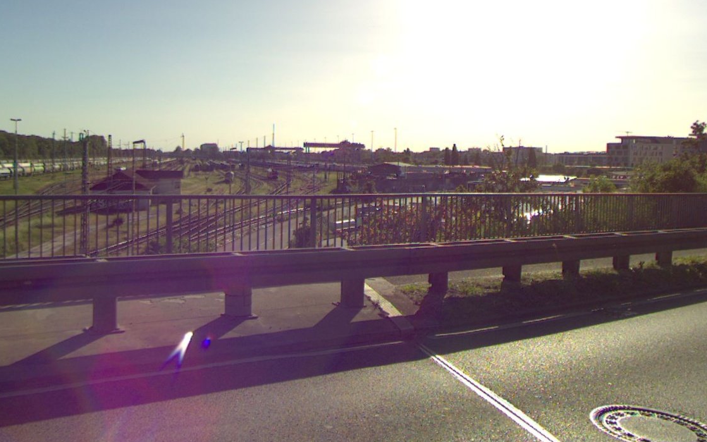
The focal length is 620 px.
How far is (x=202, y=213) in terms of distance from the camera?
343 inches

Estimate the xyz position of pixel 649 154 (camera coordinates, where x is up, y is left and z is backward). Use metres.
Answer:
(2.02, -9.17, -20.08)

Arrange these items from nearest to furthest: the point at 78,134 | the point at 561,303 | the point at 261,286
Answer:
1. the point at 261,286
2. the point at 561,303
3. the point at 78,134

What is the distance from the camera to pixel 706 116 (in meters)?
50.8

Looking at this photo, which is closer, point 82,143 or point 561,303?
point 561,303

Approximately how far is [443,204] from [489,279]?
6.02m

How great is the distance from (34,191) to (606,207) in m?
13.6

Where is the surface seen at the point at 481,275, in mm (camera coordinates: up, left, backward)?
(-688, -1698, -8536)

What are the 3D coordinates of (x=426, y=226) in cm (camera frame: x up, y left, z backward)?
(-9, -158, -1385)

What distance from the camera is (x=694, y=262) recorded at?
10.8 meters

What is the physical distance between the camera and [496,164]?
21.8 m

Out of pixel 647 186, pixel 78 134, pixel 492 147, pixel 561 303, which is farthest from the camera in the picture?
pixel 78 134

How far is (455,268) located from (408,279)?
1438 millimetres

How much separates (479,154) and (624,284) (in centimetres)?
1446

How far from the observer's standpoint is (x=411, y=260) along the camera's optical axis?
7.11 metres

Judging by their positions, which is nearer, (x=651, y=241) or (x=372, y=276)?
(x=372, y=276)

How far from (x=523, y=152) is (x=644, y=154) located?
3581mm

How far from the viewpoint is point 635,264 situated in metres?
9.62

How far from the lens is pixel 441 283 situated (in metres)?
7.78

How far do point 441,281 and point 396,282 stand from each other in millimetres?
554

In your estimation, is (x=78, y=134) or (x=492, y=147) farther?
(x=78, y=134)

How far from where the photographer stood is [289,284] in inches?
293

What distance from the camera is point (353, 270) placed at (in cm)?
670
